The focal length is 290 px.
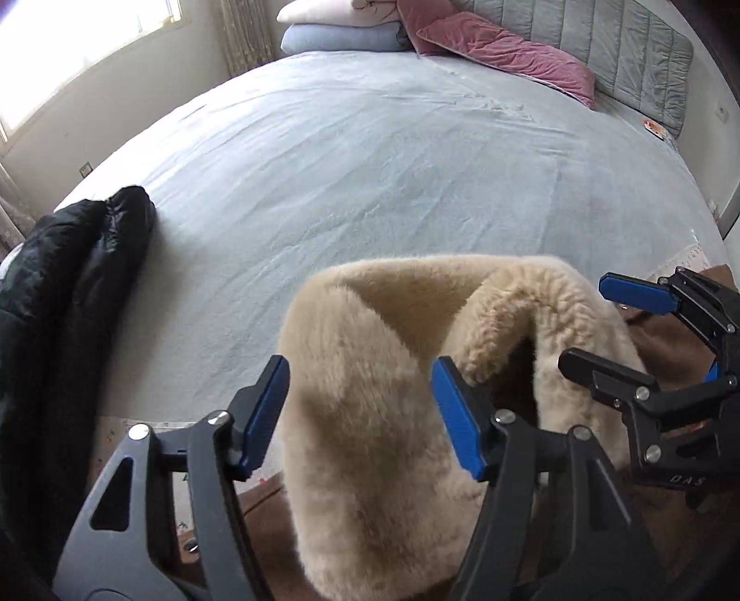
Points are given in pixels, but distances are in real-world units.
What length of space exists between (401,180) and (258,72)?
0.964 metres

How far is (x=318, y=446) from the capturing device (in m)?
0.104

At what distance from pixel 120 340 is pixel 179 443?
246 mm

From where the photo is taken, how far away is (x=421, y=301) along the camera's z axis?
0.152 m

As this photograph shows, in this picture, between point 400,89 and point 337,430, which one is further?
point 400,89

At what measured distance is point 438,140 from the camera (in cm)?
35.2

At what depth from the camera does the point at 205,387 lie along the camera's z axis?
0.185 m

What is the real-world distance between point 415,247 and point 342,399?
16.8 cm

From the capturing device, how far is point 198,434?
0.061 metres

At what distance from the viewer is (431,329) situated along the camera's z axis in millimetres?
150

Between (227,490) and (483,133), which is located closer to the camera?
(227,490)

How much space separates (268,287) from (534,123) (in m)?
0.558

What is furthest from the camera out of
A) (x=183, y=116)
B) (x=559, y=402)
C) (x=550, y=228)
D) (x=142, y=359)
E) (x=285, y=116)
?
(x=183, y=116)

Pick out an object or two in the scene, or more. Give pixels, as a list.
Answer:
- pink velvet cushion (508, 50)

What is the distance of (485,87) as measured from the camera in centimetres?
51.7

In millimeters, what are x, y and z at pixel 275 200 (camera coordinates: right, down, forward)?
(-94, -102, 298)

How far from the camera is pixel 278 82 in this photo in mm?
631

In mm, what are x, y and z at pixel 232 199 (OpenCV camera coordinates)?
(-157, -114, 312)
